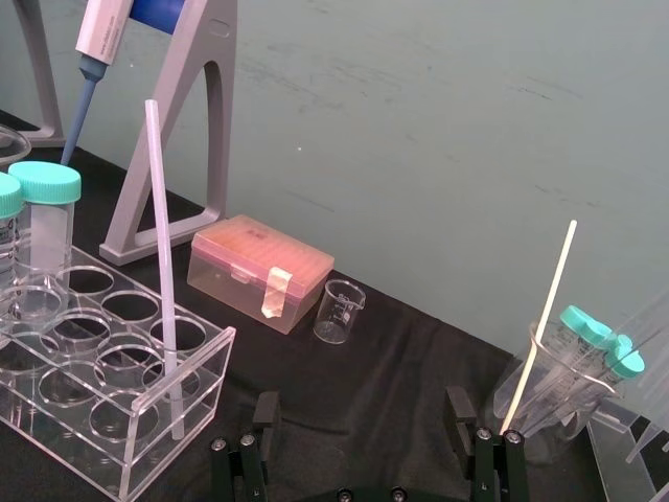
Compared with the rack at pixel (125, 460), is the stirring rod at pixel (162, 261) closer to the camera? no
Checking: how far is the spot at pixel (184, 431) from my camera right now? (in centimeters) Looks like 24.6 centimeters.
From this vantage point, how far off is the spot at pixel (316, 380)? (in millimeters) 335 millimeters or so.
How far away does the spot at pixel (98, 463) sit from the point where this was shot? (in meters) Around 0.217 meters.
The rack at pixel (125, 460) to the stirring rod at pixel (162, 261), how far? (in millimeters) The distance is about 102 millimeters.
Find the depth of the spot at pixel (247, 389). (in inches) It's roughly 11.9 inches from the lens.
